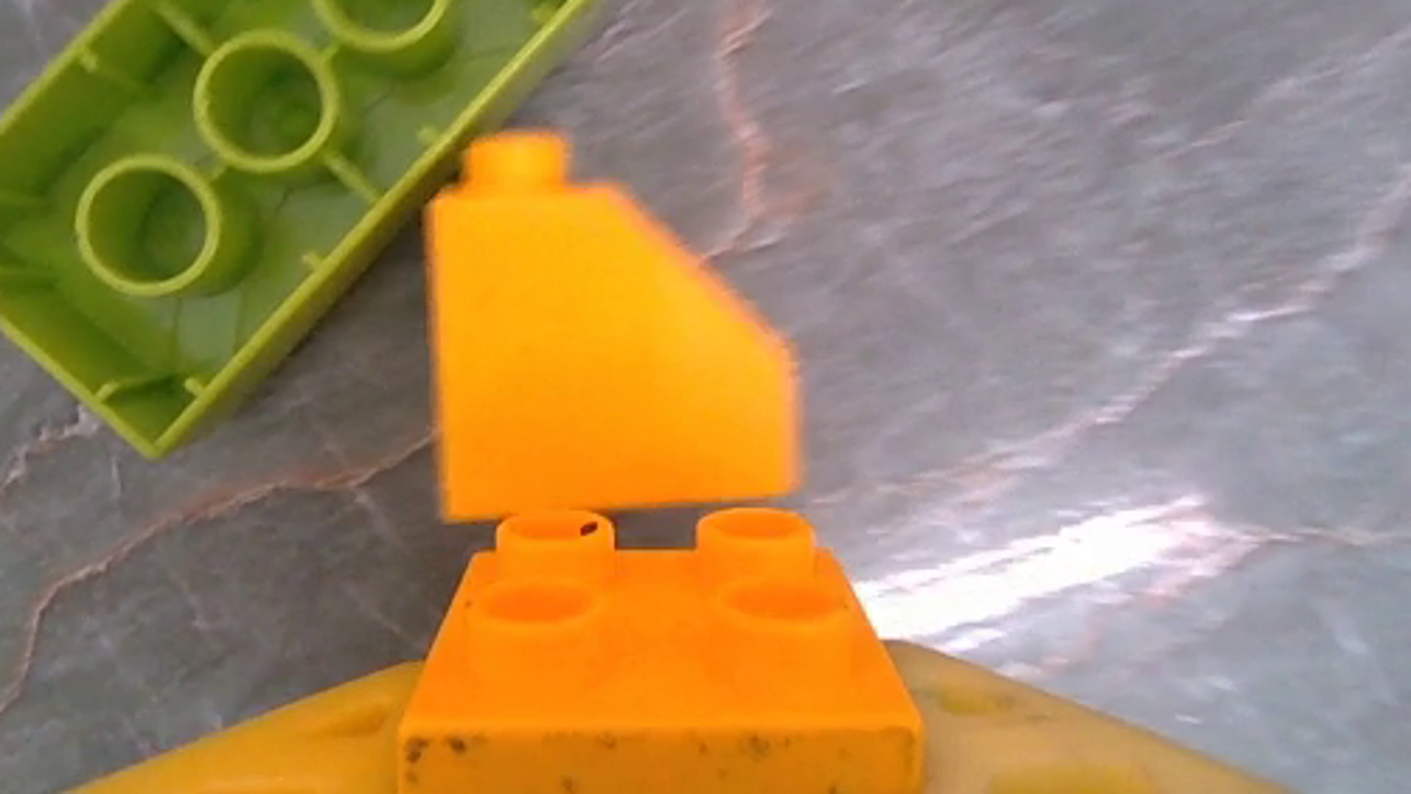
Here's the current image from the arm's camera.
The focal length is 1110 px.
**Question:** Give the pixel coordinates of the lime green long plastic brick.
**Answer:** x=256, y=93

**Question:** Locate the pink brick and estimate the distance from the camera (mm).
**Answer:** Not in view

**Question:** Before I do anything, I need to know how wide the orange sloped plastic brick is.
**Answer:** 30 mm

